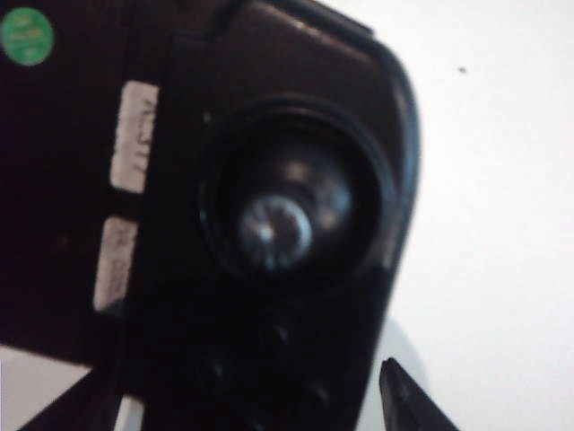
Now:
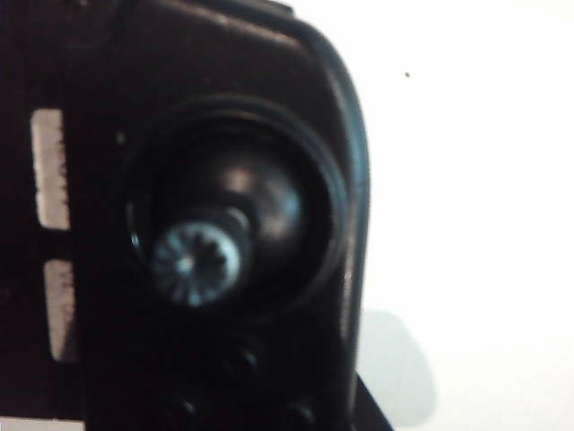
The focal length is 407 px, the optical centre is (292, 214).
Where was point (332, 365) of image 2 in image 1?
moved
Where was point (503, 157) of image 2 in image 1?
[541, 162]
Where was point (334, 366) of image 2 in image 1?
moved
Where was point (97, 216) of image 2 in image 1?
[175, 186]
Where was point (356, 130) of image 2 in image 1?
moved
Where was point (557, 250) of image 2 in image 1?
out of view
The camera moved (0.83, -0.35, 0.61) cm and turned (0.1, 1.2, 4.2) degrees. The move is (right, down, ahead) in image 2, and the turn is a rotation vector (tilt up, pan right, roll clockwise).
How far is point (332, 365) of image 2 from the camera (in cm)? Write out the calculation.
Match in image 1: it moved, so can't triangulate
Estimated depth: about 6.6 cm
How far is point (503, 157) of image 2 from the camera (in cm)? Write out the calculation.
Match in image 1: (541, 162)
Lens distortion: small
With the camera's turn undone = (541, 162) rotated by (-0.1, -1.2, -4.2) degrees = (525, 146)
Disparity in x = 525 - 503 = 22 px
Pixels from centre = 525 - 292 = 233 px
Depth = (focal length * move right - pixels from centre * move ahead) / disparity = (407 * 0.83 - 233 * 0.61) / 22 = (337.81 - 142.13) / 22 = 195.68 / 22 = 8.9 cm
